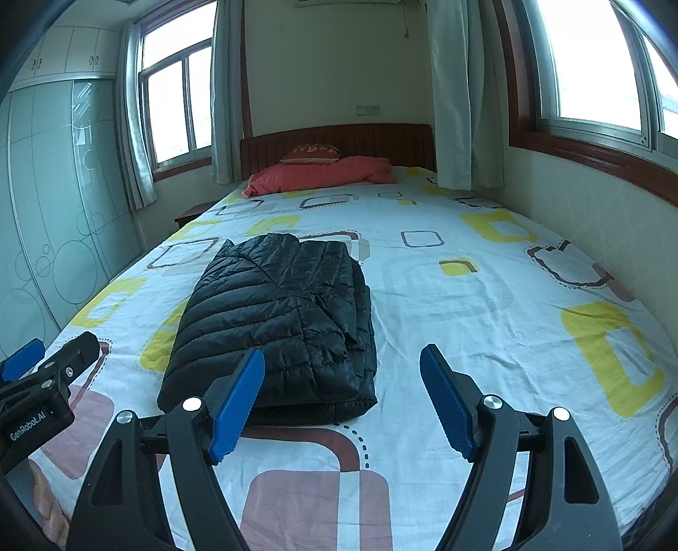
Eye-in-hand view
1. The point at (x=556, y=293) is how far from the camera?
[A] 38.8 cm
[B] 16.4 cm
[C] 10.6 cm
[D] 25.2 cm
[A] 38.8 cm
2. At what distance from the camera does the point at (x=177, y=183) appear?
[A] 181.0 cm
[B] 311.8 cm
[A] 181.0 cm
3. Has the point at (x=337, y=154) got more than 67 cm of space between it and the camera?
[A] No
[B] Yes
[B] Yes
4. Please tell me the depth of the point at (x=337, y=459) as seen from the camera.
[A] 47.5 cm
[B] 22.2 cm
[B] 22.2 cm
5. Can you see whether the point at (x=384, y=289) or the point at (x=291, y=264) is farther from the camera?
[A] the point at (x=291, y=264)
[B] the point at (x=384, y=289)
[B] the point at (x=384, y=289)
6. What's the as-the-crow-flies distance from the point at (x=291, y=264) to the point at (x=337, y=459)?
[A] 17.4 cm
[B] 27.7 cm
[B] 27.7 cm
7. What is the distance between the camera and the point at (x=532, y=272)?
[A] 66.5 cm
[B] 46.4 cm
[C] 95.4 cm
[B] 46.4 cm
